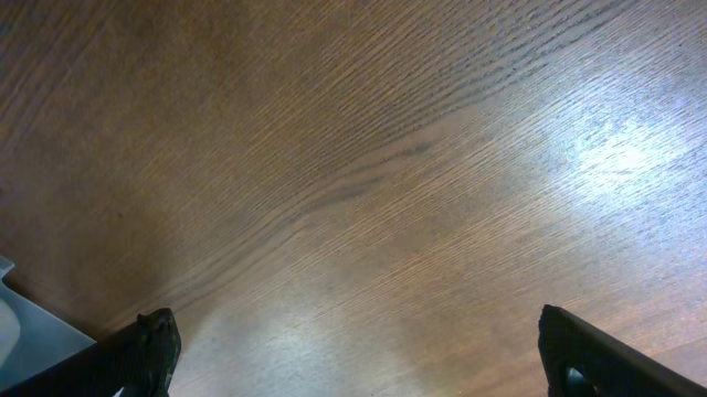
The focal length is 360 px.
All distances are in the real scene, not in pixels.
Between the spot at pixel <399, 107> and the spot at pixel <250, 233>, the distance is 14.1cm.
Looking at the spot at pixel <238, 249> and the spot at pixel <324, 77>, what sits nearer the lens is the spot at pixel <324, 77>.
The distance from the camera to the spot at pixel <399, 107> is 21.1cm.
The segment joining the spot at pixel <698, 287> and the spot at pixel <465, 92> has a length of 24.1cm.
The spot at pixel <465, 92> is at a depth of 20.4cm.
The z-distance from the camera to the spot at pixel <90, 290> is 30.8cm.
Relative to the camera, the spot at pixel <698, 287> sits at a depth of 26.7cm.
